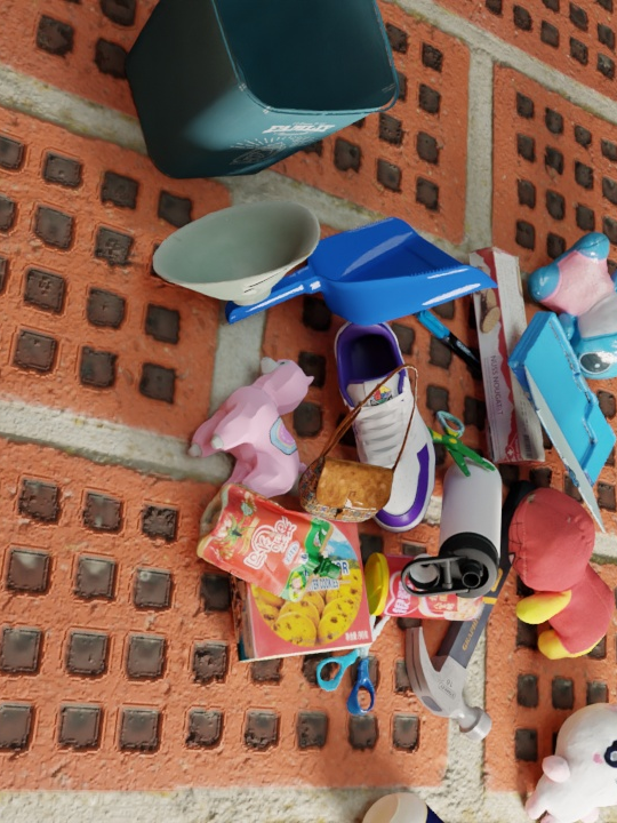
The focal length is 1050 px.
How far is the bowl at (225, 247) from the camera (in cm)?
106.8
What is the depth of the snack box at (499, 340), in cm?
132.1
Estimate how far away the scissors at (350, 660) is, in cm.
113.4
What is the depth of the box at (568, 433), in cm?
130.5
